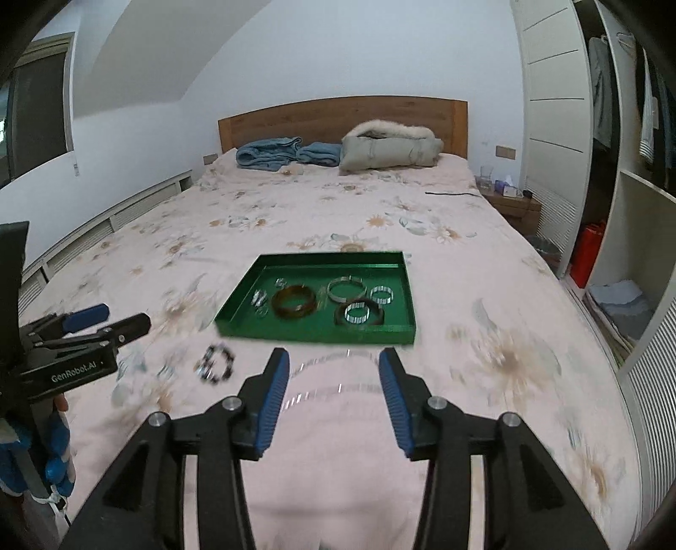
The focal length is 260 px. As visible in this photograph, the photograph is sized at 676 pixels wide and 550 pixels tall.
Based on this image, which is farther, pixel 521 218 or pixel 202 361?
pixel 521 218

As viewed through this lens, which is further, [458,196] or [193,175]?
[193,175]

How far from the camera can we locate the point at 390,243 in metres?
0.60

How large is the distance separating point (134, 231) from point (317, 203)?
88.9 centimetres

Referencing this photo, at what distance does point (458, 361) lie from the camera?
0.993 feet

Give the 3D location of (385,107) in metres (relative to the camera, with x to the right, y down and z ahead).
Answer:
(0.332, -1.160, 1.386)

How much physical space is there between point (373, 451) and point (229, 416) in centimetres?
21.4

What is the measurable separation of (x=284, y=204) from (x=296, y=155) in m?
0.65

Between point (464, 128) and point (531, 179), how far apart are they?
1.916ft

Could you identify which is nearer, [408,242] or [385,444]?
[385,444]

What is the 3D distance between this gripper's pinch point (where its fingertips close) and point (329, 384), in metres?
0.19

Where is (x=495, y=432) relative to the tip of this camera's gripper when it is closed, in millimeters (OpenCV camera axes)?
(52, 12, -66)

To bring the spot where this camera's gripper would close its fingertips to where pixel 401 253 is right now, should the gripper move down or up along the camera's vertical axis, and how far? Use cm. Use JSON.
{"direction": "up", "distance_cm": 9.9}

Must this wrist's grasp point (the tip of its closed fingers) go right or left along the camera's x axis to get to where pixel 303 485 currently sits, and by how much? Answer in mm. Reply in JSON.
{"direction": "left", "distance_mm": 32}

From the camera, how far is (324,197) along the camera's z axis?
3.126 feet

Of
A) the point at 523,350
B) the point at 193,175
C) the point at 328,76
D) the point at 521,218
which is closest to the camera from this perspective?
the point at 523,350

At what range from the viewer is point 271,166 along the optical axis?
1422 millimetres

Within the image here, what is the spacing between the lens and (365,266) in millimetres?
516

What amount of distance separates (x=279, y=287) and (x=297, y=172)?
111.6cm

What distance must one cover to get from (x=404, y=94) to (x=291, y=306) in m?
1.66

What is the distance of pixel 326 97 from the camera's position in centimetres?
144.8

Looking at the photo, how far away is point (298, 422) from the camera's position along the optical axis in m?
0.26

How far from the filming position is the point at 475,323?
0.35m

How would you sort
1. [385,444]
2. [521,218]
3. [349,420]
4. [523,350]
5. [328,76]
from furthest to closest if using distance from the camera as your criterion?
[328,76]
[521,218]
[523,350]
[349,420]
[385,444]

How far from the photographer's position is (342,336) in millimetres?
344

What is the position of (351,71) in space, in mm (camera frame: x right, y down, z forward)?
(111, -1430, 1306)

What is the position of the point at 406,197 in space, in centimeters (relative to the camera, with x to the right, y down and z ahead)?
(27.0, -32.7, 91.3)
